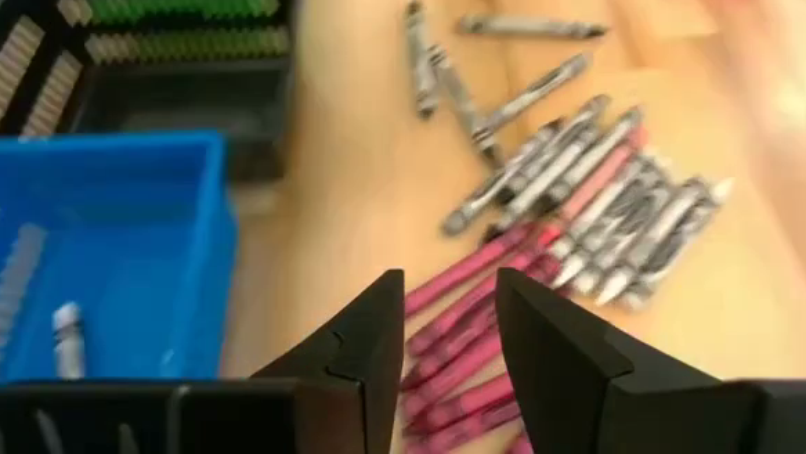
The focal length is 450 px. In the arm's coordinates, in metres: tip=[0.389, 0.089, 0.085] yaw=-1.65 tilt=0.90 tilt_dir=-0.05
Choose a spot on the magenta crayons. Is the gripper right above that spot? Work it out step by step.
Magenta crayons: pixel (473, 357)
Where the gripper would land: (444, 360)
Offset right in the picture ≈ 0.012 m
Offset up in the picture ≈ 0.002 m
Picture right, in the arm's axes = (cos(yaw), sin(yaw)) = (cos(-1.65), sin(-1.65)) = (-0.079, -0.997)
Picture up, in the arm's axes = (-sin(yaw), cos(yaw)) = (0.997, -0.079)
Move = offset right · picture right + offset up · picture up = 0.012 · (-0.079, -0.997) + 0.002 · (0.997, -0.079) = (0.001, -0.012) m
New position = tip + move = (0.389, 0.089) + (0.001, -0.012) = (0.390, 0.077) m
Distance to move = √(0.001² + (-0.012)²) = 0.012 m
Lined up (within 0.02 m)? 0.012 < 0.02, so yes
